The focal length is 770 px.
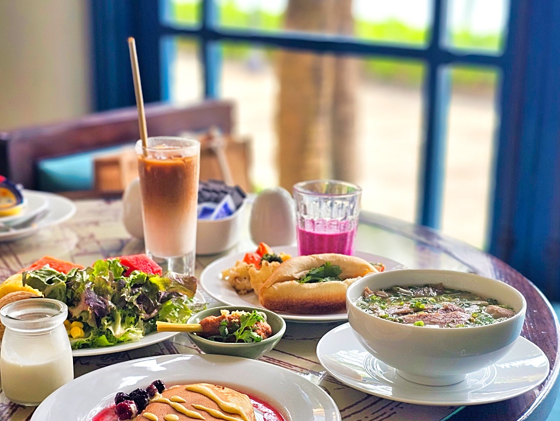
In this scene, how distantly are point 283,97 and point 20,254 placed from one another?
80.4 inches

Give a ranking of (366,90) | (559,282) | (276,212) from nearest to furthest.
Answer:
(276,212) < (559,282) < (366,90)

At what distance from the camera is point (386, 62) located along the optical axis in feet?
9.83

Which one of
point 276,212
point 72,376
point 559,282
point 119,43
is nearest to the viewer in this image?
point 72,376

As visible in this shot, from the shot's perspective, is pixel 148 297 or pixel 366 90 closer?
pixel 148 297

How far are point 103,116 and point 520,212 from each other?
5.28ft

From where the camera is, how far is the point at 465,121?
2861 millimetres

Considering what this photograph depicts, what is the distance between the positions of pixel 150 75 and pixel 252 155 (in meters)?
0.68

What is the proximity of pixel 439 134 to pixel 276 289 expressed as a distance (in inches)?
73.6

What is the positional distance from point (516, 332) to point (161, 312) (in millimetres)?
503

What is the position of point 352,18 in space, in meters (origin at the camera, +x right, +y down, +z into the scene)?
(0.29, -0.77, 3.10)

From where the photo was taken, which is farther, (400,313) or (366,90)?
(366,90)

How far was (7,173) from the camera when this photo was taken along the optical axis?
266 centimetres

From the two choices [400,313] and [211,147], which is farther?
[211,147]

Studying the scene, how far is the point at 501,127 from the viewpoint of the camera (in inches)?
104

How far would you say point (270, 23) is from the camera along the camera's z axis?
3388mm

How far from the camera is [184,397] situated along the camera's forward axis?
3.00 feet

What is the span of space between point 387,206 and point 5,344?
246cm

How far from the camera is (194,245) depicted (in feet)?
4.66

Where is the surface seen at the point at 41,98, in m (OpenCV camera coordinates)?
(-1.16, -0.55, 3.71)

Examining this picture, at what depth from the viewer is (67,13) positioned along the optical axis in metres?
3.72

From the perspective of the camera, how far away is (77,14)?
3766 mm

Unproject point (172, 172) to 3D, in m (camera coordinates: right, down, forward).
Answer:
(-0.19, -0.07, 1.34)
